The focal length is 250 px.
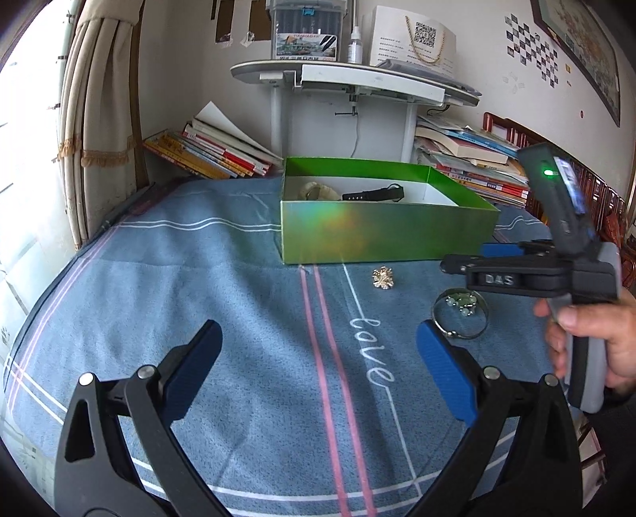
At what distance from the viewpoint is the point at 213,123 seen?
1.359 ft

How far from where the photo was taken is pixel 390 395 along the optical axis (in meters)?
0.143

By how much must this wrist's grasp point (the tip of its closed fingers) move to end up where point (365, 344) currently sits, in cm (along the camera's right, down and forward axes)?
(3.8, 3.8, 5.1)

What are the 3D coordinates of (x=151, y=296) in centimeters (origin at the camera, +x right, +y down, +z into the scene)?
(-17.0, 4.5, 20.6)

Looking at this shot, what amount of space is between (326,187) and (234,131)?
9.45 inches

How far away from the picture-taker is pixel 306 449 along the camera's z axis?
111mm

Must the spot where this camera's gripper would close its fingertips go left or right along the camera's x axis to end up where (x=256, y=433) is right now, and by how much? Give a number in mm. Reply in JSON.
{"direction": "left", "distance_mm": 37}

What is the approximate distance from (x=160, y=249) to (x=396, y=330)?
0.958ft

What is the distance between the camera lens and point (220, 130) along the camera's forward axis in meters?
0.432

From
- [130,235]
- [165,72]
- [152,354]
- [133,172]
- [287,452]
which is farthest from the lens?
[165,72]

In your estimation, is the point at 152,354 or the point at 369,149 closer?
the point at 152,354

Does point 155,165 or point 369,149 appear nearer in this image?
point 155,165

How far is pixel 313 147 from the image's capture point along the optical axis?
24.82 inches

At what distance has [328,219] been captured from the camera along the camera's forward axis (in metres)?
0.234

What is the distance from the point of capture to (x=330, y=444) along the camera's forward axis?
11.4 cm

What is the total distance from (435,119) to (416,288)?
0.452m

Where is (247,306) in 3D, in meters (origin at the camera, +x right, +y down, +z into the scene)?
(-0.062, 0.047, 0.205)

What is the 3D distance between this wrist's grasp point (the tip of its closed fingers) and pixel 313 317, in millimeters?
77

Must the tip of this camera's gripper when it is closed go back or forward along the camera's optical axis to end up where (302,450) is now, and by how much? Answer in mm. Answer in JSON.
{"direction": "back", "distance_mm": 20}

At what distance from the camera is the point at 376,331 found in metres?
0.192

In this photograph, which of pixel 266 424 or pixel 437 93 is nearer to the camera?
pixel 266 424

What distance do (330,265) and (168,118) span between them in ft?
2.006

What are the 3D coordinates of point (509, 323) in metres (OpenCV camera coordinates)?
(0.201, 0.075, 0.190)

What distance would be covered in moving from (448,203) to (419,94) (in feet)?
0.637

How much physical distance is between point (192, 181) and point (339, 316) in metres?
0.463

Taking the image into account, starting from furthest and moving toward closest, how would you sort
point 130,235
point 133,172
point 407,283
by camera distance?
point 133,172 → point 130,235 → point 407,283

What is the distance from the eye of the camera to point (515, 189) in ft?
1.539
